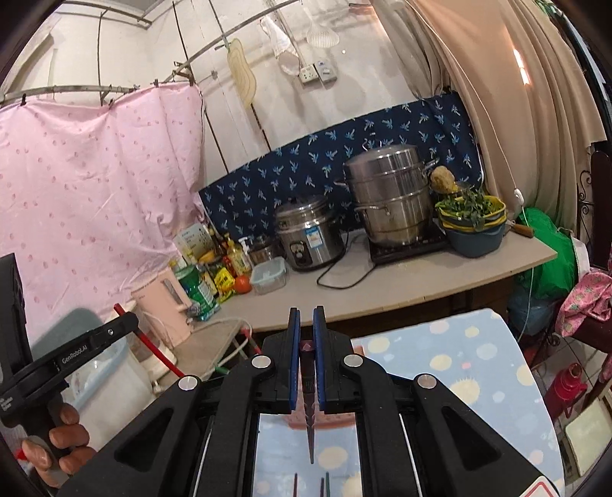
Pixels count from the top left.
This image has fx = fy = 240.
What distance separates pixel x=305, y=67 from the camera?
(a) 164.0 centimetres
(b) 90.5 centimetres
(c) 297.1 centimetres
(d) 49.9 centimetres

(b) 90.5 centimetres

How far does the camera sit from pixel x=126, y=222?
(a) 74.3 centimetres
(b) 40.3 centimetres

(a) 74.3 centimetres

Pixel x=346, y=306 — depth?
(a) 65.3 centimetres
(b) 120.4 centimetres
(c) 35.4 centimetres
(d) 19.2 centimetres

(a) 65.3 centimetres

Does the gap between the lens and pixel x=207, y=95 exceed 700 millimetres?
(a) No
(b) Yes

(b) Yes

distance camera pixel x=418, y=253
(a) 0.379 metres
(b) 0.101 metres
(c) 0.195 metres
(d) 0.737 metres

(d) 0.737 metres

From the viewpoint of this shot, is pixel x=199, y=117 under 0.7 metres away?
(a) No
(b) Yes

(a) No

